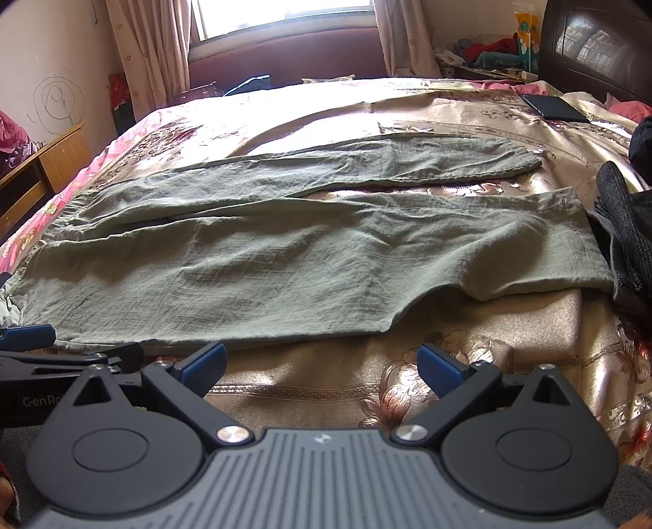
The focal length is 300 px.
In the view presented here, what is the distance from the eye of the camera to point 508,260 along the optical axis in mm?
215

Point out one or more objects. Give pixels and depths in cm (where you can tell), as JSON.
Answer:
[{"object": "dark tablet", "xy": [554, 108], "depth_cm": 57.8}, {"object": "leg cuffs", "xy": [624, 228]}]

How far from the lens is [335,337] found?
0.195 m

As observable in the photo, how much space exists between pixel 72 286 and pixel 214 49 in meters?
2.204

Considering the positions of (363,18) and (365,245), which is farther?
(363,18)

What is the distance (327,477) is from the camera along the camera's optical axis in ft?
0.146

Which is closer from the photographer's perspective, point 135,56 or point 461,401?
point 461,401

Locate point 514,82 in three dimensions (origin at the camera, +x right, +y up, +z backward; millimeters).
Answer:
(828, 820, -911)

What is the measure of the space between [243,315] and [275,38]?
2.189 meters

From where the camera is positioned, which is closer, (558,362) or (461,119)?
(558,362)

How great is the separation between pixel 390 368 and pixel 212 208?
0.868 ft

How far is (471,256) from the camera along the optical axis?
205mm

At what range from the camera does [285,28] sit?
1.591 metres

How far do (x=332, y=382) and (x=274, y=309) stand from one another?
78 mm

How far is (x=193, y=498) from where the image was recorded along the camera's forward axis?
0.119 feet

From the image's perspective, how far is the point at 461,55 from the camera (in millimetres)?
1417

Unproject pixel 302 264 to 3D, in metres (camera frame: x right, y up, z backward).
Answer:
(-0.015, 0.008, -0.255)

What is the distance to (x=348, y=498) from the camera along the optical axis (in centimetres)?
3.9
